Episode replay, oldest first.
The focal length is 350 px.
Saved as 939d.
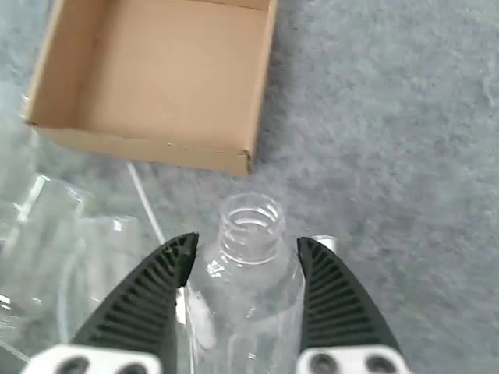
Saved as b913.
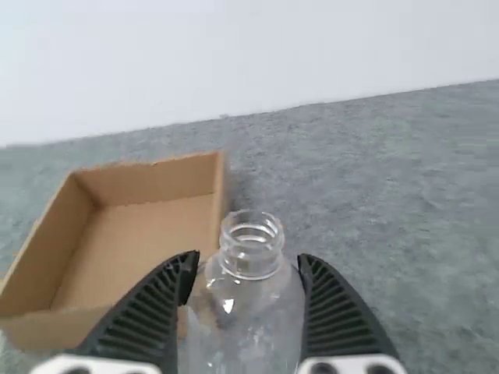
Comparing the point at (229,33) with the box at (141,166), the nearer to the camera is the box at (141,166).
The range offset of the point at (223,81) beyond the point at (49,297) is 7.4 inches.
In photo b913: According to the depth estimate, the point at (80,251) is 13.4 inches from the camera.
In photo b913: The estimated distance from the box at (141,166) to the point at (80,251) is 3.9 inches.
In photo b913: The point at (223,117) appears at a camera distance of 20.2 inches.
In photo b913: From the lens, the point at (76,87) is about 18.7 inches away.
